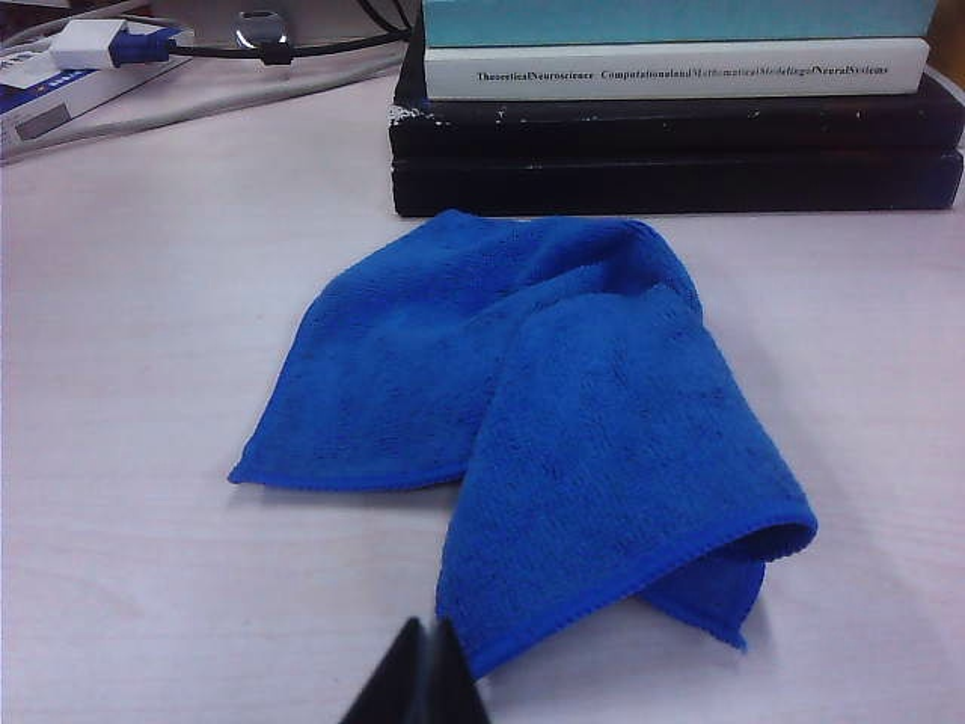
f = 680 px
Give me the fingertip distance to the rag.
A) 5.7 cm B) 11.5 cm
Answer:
B
